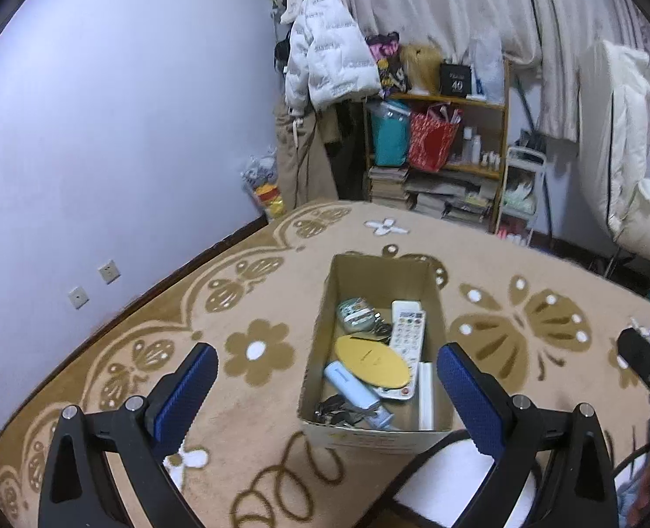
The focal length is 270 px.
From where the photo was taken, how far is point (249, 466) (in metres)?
0.241

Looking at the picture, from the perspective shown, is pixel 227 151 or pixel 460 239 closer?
pixel 460 239

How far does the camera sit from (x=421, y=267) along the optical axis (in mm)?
366

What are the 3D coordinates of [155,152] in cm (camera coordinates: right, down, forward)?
(-75.1, -49.7, 95.0)

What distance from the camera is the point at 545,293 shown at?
39.8cm

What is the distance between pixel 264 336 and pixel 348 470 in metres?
0.236

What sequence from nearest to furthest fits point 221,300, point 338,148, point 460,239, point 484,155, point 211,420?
point 211,420
point 221,300
point 460,239
point 484,155
point 338,148

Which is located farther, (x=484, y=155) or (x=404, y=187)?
(x=404, y=187)

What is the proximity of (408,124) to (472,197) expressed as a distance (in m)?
0.458

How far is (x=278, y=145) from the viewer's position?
1273 millimetres

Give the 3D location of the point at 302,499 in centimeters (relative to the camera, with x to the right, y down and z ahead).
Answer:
(-2.5, 25.7, 21.0)

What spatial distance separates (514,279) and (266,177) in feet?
3.978

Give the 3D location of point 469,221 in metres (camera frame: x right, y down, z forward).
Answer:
(0.708, -0.210, 1.184)

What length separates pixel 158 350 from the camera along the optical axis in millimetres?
386

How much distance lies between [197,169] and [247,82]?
21.65 inches

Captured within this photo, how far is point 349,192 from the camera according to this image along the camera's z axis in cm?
144.1

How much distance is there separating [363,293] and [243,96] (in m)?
1.302

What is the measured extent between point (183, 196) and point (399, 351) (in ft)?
3.933

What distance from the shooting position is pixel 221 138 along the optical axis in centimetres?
118.0

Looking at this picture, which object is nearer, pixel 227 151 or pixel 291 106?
pixel 291 106

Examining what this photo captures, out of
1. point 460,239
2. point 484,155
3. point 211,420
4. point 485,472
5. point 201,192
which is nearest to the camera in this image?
point 485,472

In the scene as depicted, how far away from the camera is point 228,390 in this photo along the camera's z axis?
12.83 inches

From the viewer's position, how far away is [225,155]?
1.232m
